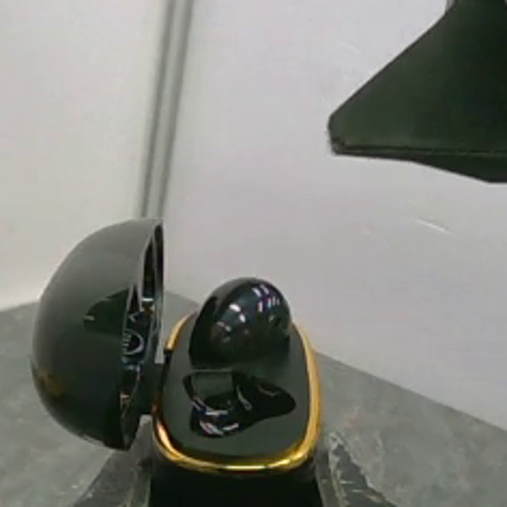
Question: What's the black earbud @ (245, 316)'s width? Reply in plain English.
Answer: It measures about 0.015 meters.

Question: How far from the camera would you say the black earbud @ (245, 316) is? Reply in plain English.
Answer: Roughly 0.125 meters from the viewpoint.

